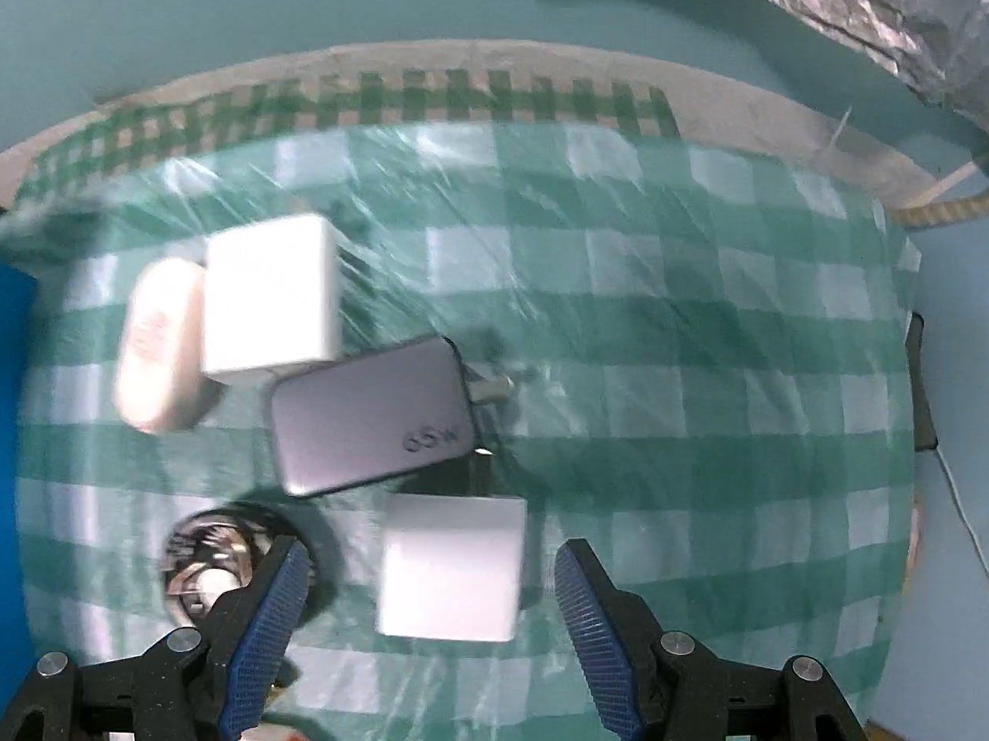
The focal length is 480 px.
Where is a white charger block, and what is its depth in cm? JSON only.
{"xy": [452, 553], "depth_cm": 15.4}
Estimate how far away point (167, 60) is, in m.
0.480
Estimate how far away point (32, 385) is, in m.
0.195
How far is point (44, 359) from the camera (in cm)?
19.6
